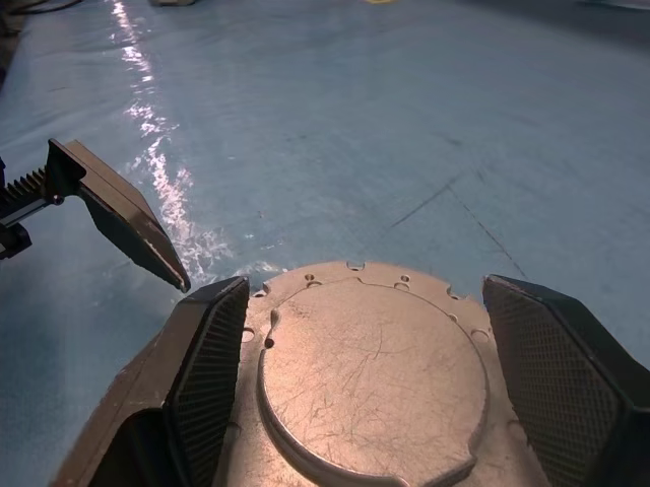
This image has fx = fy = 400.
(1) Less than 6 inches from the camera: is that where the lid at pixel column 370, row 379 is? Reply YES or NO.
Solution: YES
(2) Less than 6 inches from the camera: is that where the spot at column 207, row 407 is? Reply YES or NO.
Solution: YES
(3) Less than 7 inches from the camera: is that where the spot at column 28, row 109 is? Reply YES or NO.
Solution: NO
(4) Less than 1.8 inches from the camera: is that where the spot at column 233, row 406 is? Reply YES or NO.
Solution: NO
